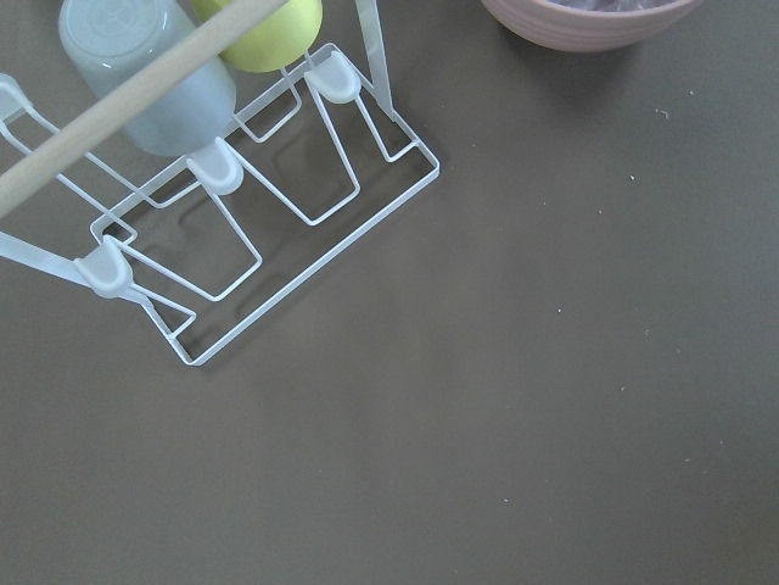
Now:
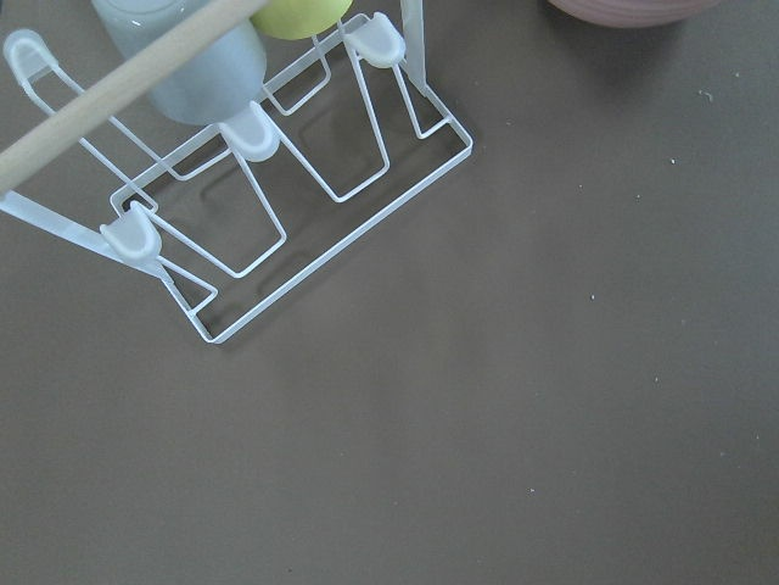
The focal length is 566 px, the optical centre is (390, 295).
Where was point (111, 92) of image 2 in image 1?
[82, 132]
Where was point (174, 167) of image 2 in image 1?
[151, 196]
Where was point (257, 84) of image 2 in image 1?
[228, 116]
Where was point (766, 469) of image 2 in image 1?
[730, 473]
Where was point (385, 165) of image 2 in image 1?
[355, 188]
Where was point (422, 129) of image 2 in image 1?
[391, 153]
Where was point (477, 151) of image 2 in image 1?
[445, 172]
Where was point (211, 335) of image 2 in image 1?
[190, 358]
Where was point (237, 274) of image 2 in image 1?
[215, 298]
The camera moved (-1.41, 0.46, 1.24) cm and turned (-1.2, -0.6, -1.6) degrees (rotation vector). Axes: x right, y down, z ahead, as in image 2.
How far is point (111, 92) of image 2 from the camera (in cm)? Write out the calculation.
Same point in image 1: (82, 132)
Lens distortion: small
Without the rotation = (82, 132) rotated by (1.2, 0.6, 1.6) degrees = (93, 112)
Shift in y = 112 − 92 = 20 px
Pixels from centre = 112 − 295 = -183 px
Depth = (focal length × move down − pixels from centre × move ahead) ÷ shift = (566 × 0.46 − (-183) × 1.24) ÷ 20 = (260.36 − (-226.92)) ÷ 20 = 487.28 ÷ 20 = 24.4 cm
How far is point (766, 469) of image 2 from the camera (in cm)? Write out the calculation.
Same point in image 1: (730, 473)
Lens distortion: small
Without the rotation = (730, 473) rotated by (1.2, 0.6, 1.6) degrees = (731, 471)
Shift in x = 731 − 766 = -35 px
Pixels from centre = 731 − 390 = 341 px
Depth = (focal length × move right − pixels from centre × move ahead) ÷ shift = (566 × (-1.41) − 341 × 1.24) ÷ (-35) = (-798.06 − 422.84) ÷ (-35) = -1220.9 ÷ (-35) = 34.9 cm
